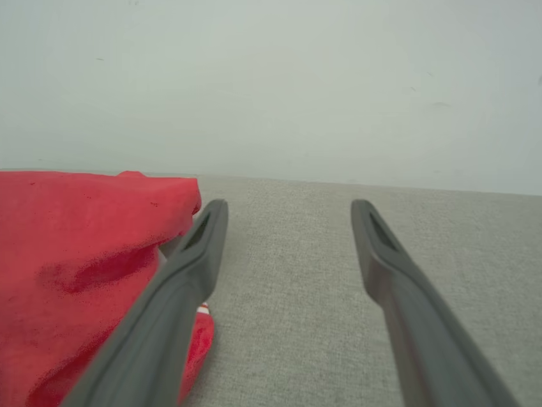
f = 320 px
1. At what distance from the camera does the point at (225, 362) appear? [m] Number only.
0.206
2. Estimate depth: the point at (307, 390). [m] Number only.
0.188
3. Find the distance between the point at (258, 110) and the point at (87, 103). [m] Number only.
0.388
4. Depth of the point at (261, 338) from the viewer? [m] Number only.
0.219
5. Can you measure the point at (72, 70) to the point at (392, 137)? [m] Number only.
0.670
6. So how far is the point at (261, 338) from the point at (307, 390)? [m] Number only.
0.045
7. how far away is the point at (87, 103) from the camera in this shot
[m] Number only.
0.684
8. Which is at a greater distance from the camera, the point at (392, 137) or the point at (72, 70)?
point at (72, 70)
